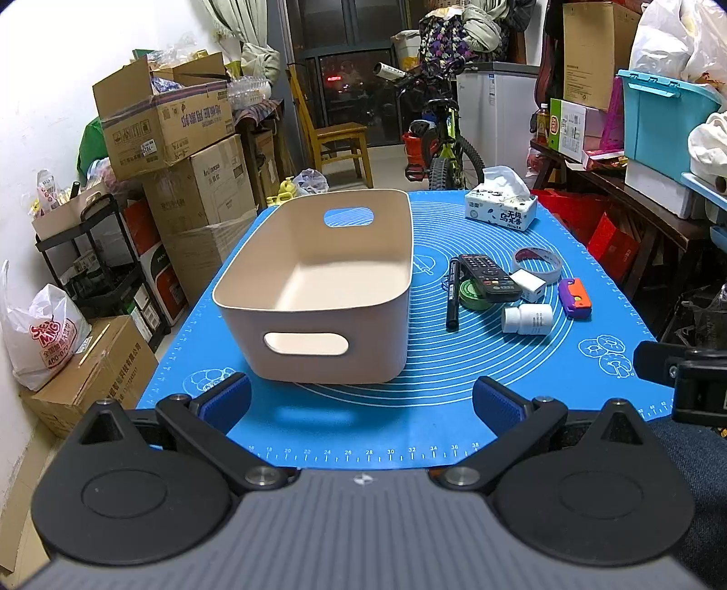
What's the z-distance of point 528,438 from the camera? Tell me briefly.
Approximately 2.8 inches.
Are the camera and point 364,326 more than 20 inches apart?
Nope.
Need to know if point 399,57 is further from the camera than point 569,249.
Yep.
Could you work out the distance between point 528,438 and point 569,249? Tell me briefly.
Around 22.8 inches, point to point.
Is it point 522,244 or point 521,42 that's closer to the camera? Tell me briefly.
Should be point 522,244.
